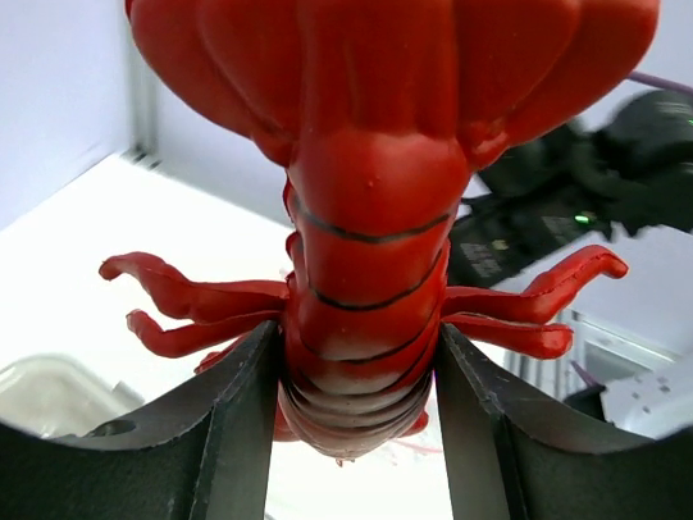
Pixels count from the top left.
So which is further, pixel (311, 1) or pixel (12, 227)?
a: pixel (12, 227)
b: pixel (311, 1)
a

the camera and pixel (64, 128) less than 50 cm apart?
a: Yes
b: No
b

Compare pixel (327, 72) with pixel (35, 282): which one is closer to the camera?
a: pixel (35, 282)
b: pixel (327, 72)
b

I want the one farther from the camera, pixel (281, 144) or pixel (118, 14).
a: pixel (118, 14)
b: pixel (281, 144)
a

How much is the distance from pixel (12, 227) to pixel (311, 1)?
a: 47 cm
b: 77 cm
b

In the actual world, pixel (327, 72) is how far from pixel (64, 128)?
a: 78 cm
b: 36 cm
a

